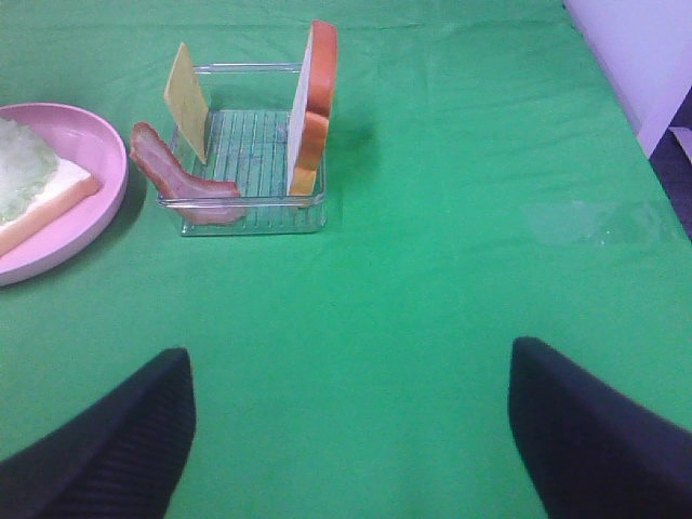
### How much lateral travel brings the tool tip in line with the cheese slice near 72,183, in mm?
Left by 227 mm

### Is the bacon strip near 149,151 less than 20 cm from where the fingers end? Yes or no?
No

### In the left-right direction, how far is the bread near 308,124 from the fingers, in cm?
Left by 2.2 cm

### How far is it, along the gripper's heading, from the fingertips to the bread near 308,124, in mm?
318 mm

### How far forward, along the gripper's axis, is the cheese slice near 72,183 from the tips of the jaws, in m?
0.360 m

